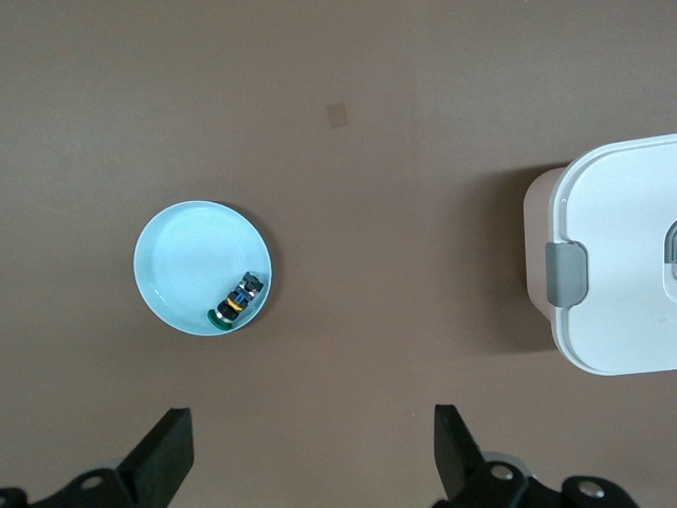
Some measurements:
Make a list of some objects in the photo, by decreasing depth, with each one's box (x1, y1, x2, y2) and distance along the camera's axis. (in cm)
1. light blue plate: [133, 201, 272, 335], 56.2 cm
2. small toy figure: [207, 272, 263, 330], 54.3 cm
3. white plastic storage box: [524, 134, 677, 375], 39.1 cm

